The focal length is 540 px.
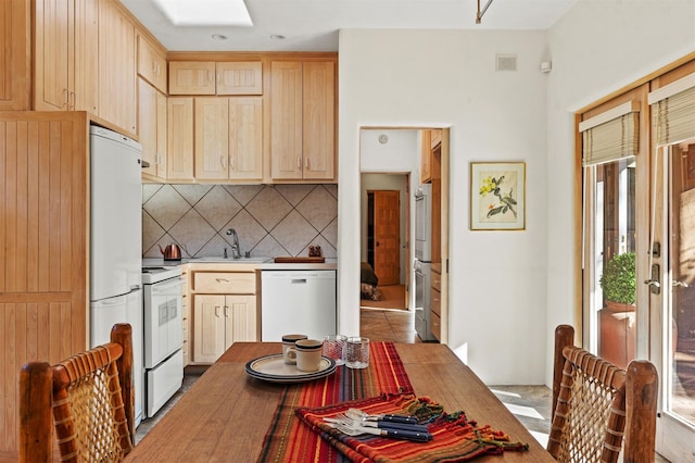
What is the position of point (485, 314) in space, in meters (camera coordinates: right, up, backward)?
(1.06, -0.64, -4.11)

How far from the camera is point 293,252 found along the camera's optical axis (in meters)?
4.94

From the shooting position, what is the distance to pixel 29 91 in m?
2.65

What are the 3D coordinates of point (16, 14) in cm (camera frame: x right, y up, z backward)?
(-161, 106, -262)

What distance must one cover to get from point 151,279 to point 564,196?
9.52 ft

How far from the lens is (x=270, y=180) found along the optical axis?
454 centimetres

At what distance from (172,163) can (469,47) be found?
2.59 meters

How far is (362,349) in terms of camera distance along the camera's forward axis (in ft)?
5.35

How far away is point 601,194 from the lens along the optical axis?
3.49 m

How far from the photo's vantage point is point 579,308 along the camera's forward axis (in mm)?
3740

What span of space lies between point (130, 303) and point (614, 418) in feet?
8.79

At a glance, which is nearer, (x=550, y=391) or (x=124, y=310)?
(x=124, y=310)

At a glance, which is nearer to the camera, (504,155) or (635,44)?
(635,44)

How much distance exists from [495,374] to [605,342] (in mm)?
926

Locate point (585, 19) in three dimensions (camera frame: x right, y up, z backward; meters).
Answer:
(1.53, 1.36, -3.43)

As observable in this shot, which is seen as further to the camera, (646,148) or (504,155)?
(504,155)

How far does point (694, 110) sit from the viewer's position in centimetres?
252

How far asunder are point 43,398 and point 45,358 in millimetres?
1920

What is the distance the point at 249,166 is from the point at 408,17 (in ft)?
5.71

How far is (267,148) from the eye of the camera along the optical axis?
4.51 metres

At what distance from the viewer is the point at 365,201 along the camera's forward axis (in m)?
11.0
